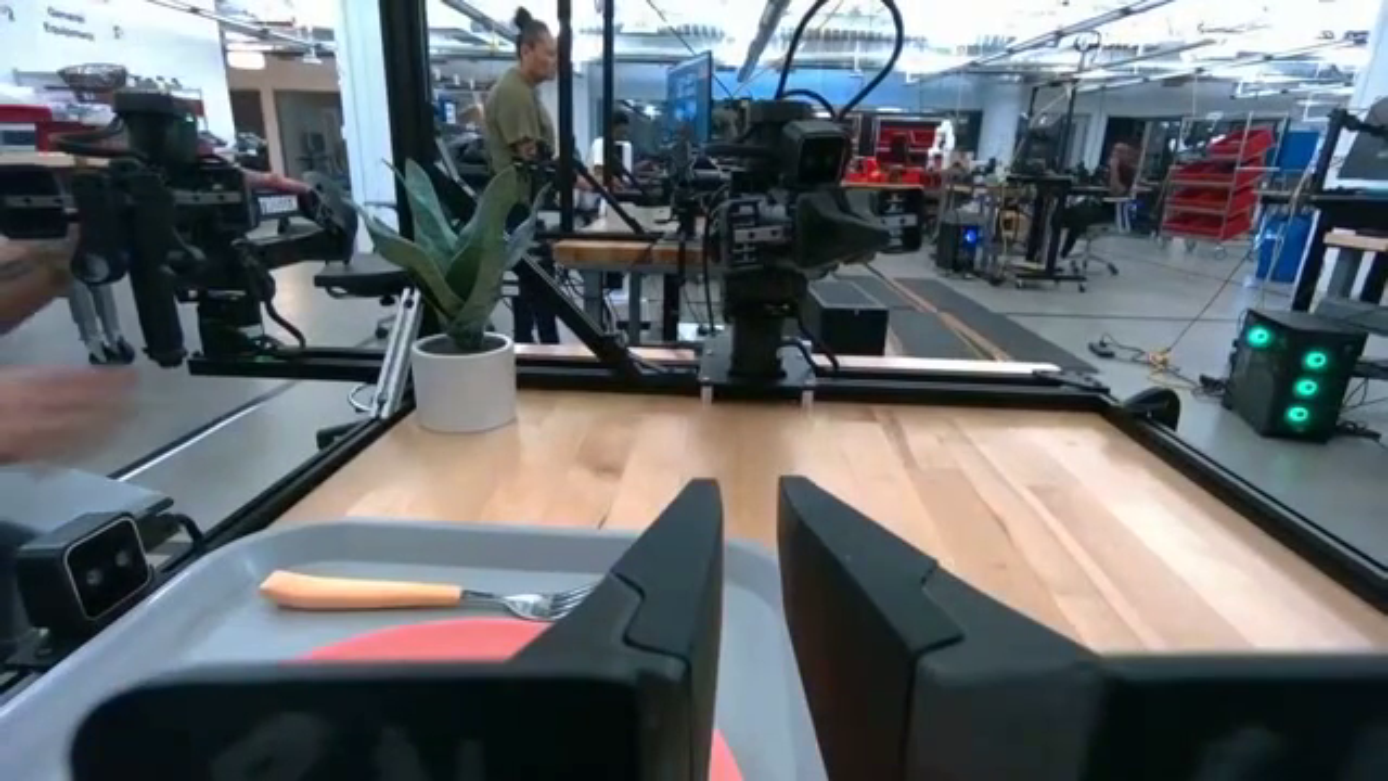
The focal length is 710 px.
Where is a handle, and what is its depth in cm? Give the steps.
Position in the image: (306, 593)
Endpoints: (261, 587), (455, 603)
Apparent size = sqrt((455 - 261)**2 + (603 - 587)**2) = 195 px
Actual size ~ 10.9 cm
Depth = focal length * actual size / apparent size = 710 * 10.9 / 195 = 39.7 cm
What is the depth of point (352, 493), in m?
0.535
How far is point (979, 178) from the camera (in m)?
4.895
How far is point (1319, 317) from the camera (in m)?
2.927
